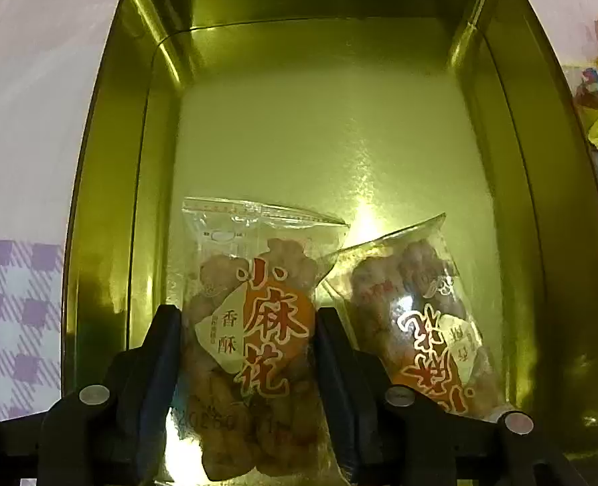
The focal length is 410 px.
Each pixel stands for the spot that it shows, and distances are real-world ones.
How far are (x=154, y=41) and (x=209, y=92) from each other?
3.9cm

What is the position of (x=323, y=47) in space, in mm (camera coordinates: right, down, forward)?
(13, -92, 180)

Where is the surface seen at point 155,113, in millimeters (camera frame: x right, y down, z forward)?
(-64, -59, 172)

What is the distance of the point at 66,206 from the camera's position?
0.550ft

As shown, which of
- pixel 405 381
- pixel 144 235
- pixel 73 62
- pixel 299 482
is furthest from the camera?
pixel 73 62

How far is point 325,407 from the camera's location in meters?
0.097

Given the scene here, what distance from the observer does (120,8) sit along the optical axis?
13.6cm

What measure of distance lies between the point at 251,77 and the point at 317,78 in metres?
0.031

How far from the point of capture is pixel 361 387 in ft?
0.281

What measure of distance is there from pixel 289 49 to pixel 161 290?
12.4 centimetres

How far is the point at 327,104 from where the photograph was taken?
0.173m

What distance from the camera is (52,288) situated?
0.158m

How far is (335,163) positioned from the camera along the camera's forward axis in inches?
6.56

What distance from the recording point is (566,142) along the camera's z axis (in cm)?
12.6

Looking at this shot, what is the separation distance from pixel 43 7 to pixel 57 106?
0.323ft

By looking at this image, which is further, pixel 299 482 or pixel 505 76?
pixel 505 76

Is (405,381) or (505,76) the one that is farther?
(505,76)

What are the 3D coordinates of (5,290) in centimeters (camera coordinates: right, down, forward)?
(-13.7, 2.5, 15.8)

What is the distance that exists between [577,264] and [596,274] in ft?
0.045

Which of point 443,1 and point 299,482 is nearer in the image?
point 299,482

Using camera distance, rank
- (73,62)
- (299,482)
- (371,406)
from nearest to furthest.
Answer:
(371,406), (299,482), (73,62)

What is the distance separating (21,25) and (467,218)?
11.41 inches

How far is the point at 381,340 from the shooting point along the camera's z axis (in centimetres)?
13.3
